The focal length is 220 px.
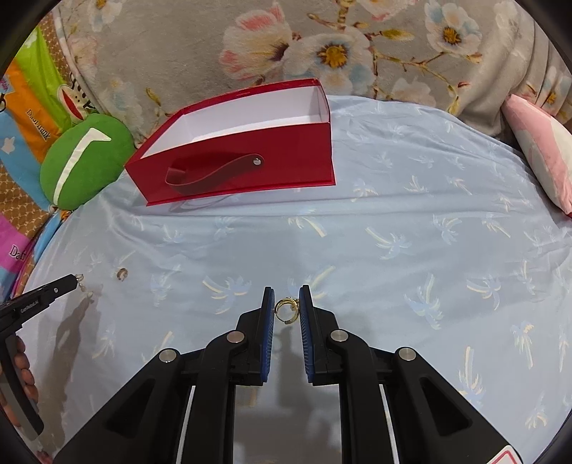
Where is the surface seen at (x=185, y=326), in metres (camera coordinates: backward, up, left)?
(-0.180, -0.081, 0.095)

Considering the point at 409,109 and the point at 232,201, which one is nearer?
the point at 232,201

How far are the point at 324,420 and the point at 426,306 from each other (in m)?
0.126

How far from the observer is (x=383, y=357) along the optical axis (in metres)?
0.066

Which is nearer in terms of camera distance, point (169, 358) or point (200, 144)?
point (169, 358)

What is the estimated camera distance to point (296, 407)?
0.125 m

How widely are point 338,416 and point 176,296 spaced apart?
7.32 inches

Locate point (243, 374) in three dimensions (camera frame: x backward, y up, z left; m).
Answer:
(-0.061, -0.043, 0.014)

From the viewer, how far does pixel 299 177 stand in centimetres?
29.4

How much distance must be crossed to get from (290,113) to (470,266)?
44.7cm

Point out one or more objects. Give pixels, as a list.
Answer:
- pink pillow (539, 146)
- floral blanket (321, 46)

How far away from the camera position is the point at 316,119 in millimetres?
423

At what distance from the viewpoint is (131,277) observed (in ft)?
0.756

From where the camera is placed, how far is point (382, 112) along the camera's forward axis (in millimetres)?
392

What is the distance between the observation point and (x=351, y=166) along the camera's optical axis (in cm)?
32.2

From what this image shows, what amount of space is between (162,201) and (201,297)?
0.748 ft

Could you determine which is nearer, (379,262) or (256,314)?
(256,314)

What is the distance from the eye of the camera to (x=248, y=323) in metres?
0.086
